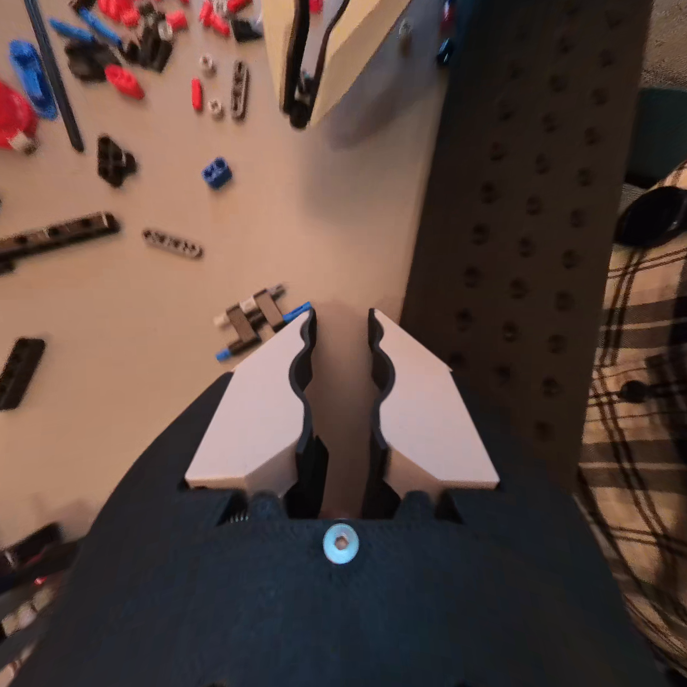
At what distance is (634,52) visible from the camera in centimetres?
14.9

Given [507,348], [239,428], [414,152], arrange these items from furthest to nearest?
[414,152], [507,348], [239,428]

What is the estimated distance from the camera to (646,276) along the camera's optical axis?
154mm

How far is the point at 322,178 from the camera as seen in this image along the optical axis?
6.33 inches

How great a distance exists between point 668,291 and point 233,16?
0.896 feet

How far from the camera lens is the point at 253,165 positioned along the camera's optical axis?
6.28 inches

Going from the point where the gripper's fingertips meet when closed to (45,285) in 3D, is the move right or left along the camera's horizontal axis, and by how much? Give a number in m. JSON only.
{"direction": "left", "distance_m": 0.158}

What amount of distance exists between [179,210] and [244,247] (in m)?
0.040

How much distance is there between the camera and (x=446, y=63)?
0.541 feet

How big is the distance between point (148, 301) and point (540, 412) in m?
0.207

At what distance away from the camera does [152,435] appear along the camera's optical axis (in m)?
0.151

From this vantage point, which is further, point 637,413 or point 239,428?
point 637,413

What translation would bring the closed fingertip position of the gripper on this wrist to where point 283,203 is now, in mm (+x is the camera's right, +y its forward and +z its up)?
(-33, 8, 62)

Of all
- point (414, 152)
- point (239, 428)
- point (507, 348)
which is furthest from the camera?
point (414, 152)

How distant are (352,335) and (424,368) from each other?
6.7 centimetres

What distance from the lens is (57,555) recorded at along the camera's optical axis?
119 millimetres

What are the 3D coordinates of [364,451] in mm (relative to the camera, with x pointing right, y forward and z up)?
(11, 155, -58)

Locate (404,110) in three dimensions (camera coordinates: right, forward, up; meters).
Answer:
(0.034, 0.164, 0.133)

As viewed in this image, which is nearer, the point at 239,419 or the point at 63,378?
the point at 239,419

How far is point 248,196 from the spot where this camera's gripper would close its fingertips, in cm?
8.4

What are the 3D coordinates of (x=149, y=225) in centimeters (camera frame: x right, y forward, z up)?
(-10.5, 15.6, 6.4)

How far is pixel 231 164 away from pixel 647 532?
11.33 inches

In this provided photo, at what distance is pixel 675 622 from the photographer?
0.455 ft

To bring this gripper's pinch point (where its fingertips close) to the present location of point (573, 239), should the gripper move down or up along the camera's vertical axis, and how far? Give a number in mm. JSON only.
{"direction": "up", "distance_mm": 36}

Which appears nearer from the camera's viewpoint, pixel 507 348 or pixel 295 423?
pixel 295 423

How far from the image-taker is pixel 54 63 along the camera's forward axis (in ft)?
0.507

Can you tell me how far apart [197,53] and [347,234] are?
0.431 ft
